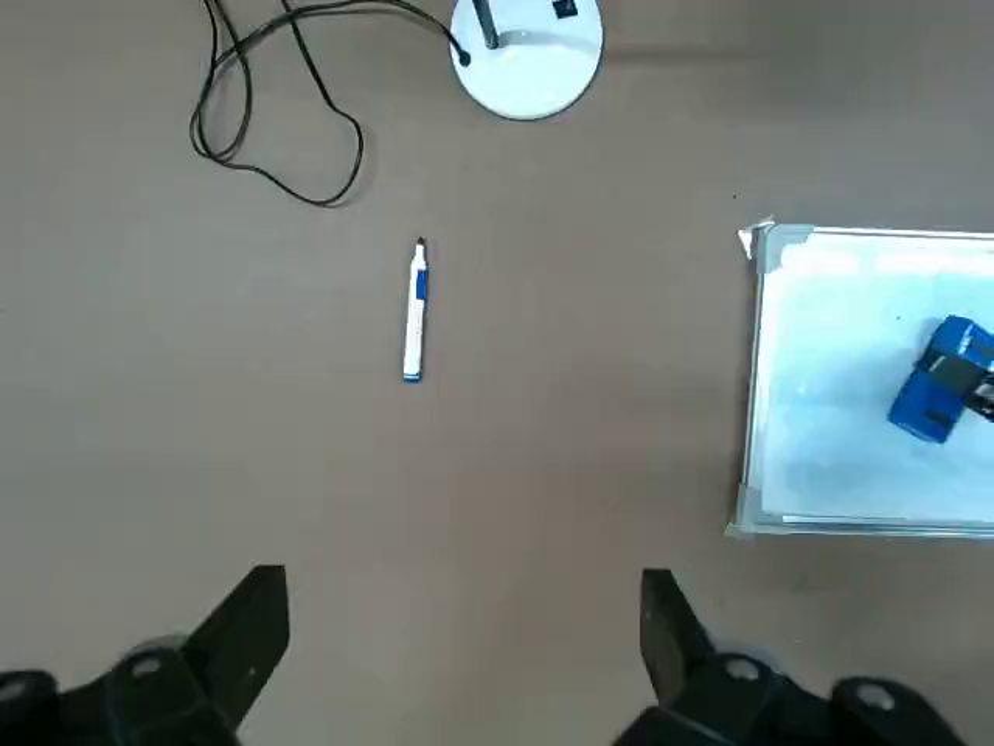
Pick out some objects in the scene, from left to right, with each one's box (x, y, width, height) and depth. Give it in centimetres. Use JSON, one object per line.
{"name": "black cable", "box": [189, 0, 282, 207], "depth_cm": 55.5}
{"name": "white blue marker", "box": [402, 238, 25, 144], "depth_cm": 57.7}
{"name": "white round base", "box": [452, 0, 152, 120], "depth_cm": 54.6}
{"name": "small whiteboard", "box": [732, 224, 262, 312], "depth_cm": 57.1}

